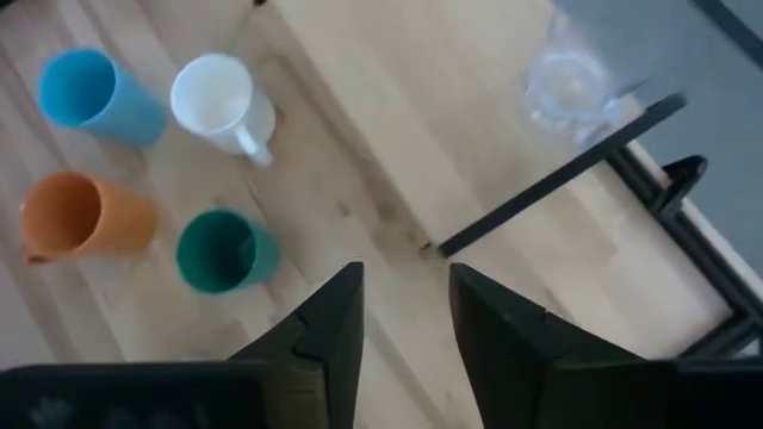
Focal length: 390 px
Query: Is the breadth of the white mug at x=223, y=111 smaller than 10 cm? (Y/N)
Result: Y.
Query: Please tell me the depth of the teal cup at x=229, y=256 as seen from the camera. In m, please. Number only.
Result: 0.427
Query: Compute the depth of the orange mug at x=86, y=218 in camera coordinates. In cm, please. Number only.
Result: 42.8
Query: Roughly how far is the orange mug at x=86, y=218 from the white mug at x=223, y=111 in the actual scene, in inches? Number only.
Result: 7.7
